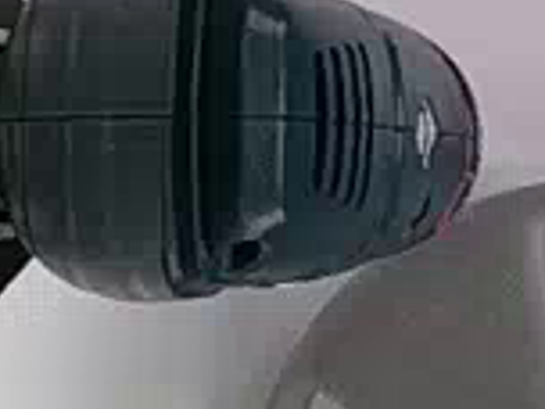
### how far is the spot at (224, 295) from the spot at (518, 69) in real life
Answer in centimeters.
16.3

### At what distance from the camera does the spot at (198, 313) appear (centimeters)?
35.9

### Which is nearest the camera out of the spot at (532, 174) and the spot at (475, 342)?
spot at (475, 342)

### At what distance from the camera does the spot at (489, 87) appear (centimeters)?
32.3

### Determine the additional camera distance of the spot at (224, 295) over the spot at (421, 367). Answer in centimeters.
8.4

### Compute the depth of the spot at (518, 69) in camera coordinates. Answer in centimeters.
31.9

